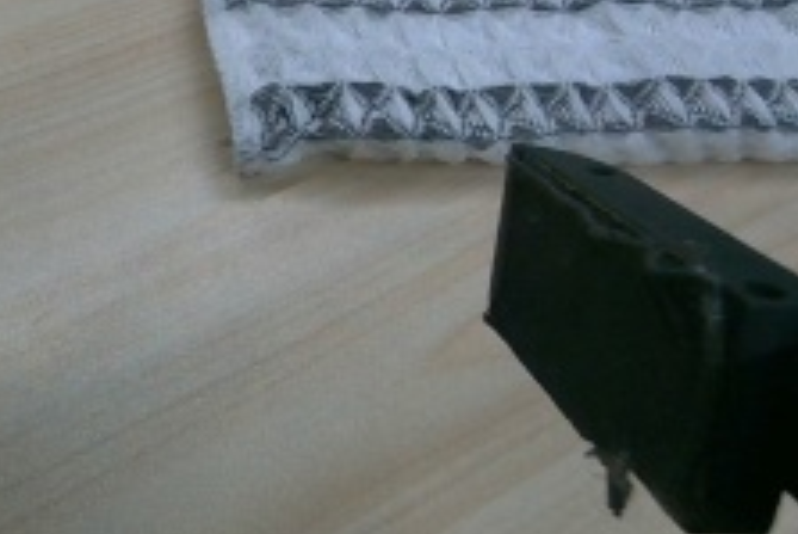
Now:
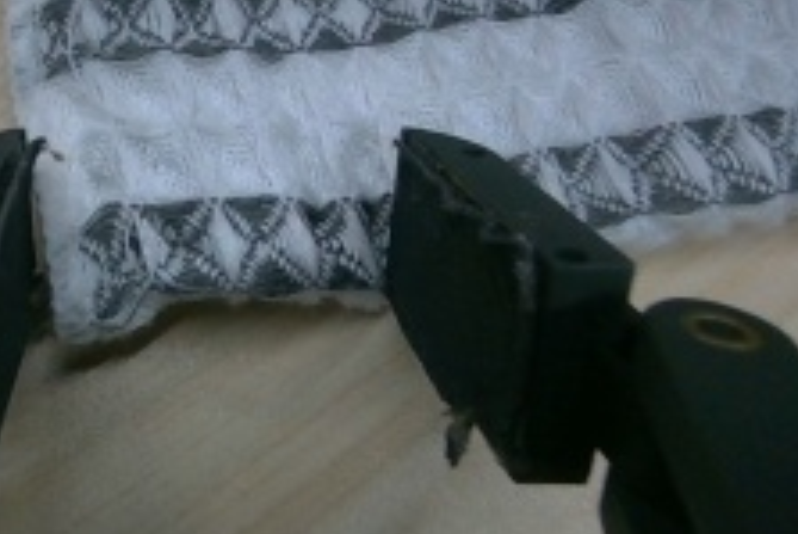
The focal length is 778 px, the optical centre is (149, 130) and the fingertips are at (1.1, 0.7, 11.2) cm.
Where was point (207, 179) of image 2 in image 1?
[337, 74]
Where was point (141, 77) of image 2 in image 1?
[292, 17]
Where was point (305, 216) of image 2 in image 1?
[406, 97]
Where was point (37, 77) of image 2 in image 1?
[221, 7]
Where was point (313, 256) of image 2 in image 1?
[410, 120]
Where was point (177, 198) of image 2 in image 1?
[317, 81]
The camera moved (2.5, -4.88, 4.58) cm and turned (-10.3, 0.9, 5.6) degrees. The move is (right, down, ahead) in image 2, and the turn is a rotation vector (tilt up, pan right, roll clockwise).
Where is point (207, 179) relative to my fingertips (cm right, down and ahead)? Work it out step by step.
Match in image 1: (337, 74)
Lens distortion: small
Corrected for the turn = (337, 74) rotated by (10.3, -0.9, -5.6) degrees = (316, -88)
Disparity in y = -88 − 179 = -267 px
Pixels from centre = -88 − 130 = -218 px
Depth = (focal length × move down − pixels from centre × move ahead) ÷ disparity = (778 × (-4.88) − (-218) × 4.58) ÷ (-267) = (-3796.64 − (-998.44)) ÷ (-267) = -2798.2 ÷ (-267) = 10.5 cm
Right of the camera = (x − centre x) × depth ÷ focal length = (207 − 149) × 10.5 ÷ 778 = 0.8 cm
Down from the camera = (y − centre y) × depth ÷ focal length = (179 − 130) × 10.5 ÷ 778 = 0.7 cm
Offset = (right, down, depth) − fingertips = (0.8, 0.7, 10.5) − (1.1, 0.7, 11.2) = (-0.3, 0.0, -0.7) cm
Between the fingers? yes
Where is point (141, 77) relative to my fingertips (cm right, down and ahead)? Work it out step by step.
Match in image 1: (292, 17)
Lens distortion: small
Corrected for the turn = (292, 17) rotated by (10.3, -0.9, -5.6) degrees = (266, -144)
Disparity in y = -144 − 77 = -221 px
Pixels from centre = -144 − 130 = -274 px
Depth = (focal length × move down − pixels from centre × move ahead) ÷ disparity = (778 × (-4.88) − (-274) × 4.58) ÷ (-221) = (-3796.64 − (-1254.92)) ÷ (-221) = -2541.72 ÷ (-221) = 11.5 cm
Right of the camera = (x − centre x) × depth ÷ focal length = (141 − 149) × 11.5 ÷ 778 = -0.1 cm
Down from the camera = (y − centre y) × depth ÷ focal length = (77 − 130) × 11.5 ÷ 778 = -0.8 cm
Offset = (right, down, depth) − fingertips = (-0.1, -0.8, 11.5) − (1.1, 0.7, 11.2) = (-1.2, -1.5, 0.3) cm
Between the fingers? maybe
